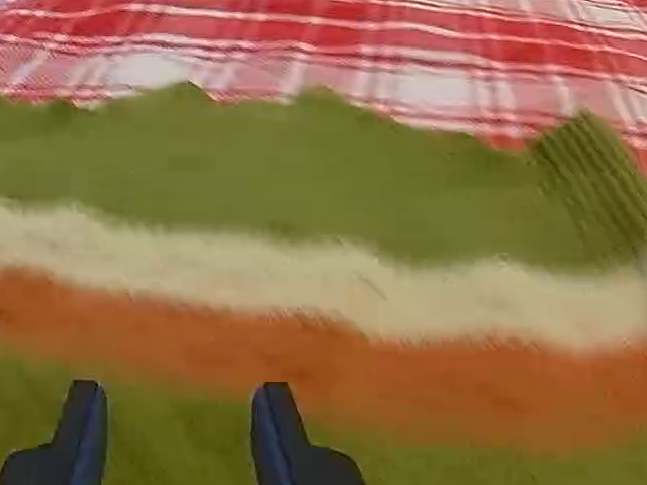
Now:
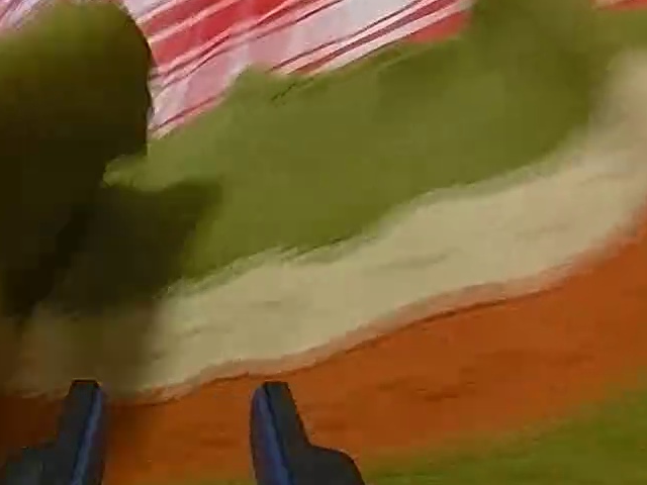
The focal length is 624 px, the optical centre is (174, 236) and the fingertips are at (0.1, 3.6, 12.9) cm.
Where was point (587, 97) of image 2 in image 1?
[630, 245]
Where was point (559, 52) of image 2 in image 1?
[616, 205]
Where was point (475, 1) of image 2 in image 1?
[536, 137]
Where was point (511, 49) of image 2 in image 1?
[572, 185]
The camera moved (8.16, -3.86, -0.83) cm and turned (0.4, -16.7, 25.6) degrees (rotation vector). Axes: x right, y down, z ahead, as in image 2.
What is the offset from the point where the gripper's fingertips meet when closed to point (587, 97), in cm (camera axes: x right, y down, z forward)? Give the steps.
In image 1: (630, 245)
Lens distortion: too large to triangulate
Estimated depth ≈ 13.0 cm
Right of the camera ≈ 10.5 cm
Down from the camera ≈ -3.5 cm
Offset = (right, down, depth) - fingertips = (10.5, -3.5, 13.0) - (0.1, 3.6, 12.9) = (10.4, -7.1, 0.1) cm
Is that point where the fingertips would close? no
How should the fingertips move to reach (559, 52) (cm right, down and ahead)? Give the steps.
In image 1: (616, 205)
Lens distortion: too large to triangulate
Estimated depth ≈ 14.1 cm
Right of the camera ≈ 10.5 cm
Down from the camera ≈ -5.0 cm
Offset = (right, down, depth) - fingertips = (10.5, -5.0, 14.1) - (0.1, 3.6, 12.9) = (10.4, -8.6, 1.2) cm
Is that point where the fingertips would close? no
